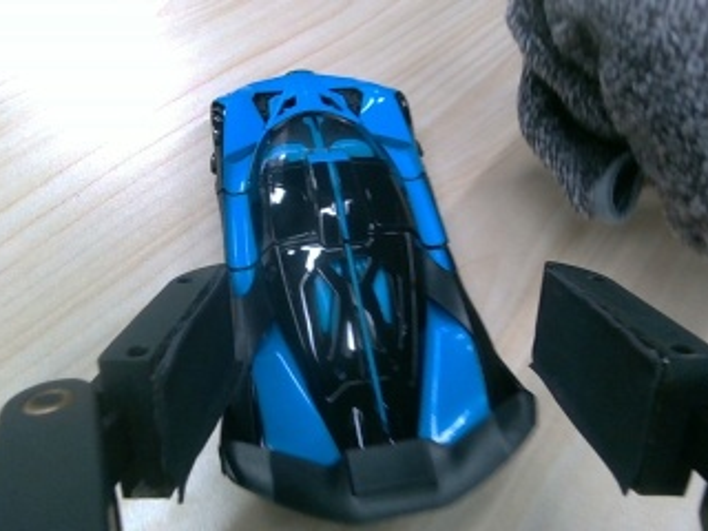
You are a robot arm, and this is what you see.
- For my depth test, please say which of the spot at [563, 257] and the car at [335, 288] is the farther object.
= spot at [563, 257]
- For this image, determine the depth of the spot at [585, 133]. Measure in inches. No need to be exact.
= 5
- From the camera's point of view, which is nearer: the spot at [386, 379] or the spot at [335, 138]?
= spot at [386, 379]
